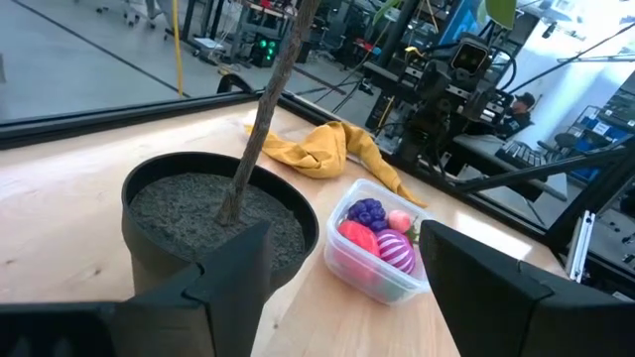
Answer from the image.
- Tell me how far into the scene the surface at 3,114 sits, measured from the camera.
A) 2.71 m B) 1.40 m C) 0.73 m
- B) 1.40 m
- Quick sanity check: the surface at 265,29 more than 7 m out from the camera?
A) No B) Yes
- A) No
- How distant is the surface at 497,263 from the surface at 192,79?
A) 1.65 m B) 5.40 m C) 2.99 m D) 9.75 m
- C) 2.99 m
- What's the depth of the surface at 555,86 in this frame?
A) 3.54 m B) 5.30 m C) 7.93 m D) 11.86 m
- A) 3.54 m
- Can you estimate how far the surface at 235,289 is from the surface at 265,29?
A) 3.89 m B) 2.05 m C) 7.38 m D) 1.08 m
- A) 3.89 m
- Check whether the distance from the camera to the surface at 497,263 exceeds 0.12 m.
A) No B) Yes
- A) No
